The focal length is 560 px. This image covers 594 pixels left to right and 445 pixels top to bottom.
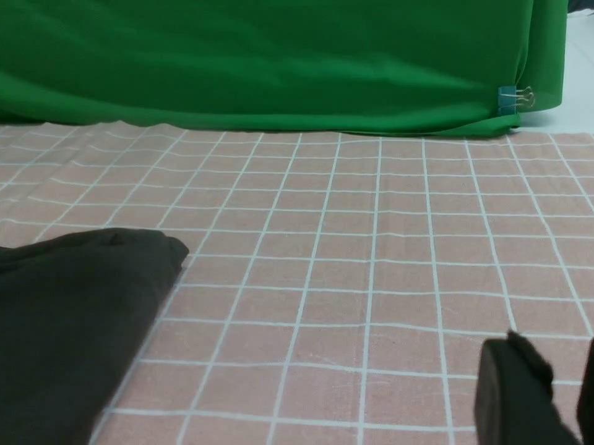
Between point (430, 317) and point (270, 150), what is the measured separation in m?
0.325

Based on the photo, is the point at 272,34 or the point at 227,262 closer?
the point at 227,262

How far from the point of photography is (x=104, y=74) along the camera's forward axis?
0.705 m

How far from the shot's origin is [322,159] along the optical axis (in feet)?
2.011

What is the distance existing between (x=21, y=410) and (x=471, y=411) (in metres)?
0.234

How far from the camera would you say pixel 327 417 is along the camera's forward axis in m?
0.313

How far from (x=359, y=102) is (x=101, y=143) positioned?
0.996 feet

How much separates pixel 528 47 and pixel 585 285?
32.5 centimetres

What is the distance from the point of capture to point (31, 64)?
0.719 m

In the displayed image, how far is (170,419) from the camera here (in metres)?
0.322

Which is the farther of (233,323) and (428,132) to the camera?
(428,132)

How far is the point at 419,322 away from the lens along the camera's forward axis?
1.231 ft

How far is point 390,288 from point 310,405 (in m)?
0.121

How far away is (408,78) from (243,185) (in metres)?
0.233

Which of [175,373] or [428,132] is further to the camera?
[428,132]

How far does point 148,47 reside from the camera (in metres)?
0.681

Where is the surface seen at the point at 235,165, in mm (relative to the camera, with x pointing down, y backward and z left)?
(-61, -613, 66)

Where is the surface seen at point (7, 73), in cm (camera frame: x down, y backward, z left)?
(-18.4, -73.3, 35.7)

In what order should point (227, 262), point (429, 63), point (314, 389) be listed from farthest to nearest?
point (429, 63), point (227, 262), point (314, 389)

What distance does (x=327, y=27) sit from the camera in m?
0.634

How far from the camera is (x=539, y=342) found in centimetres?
35.0

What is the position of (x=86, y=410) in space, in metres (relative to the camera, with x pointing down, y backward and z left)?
(0.098, -0.301, 0.109)

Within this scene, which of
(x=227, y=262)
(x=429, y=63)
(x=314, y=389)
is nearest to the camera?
(x=314, y=389)
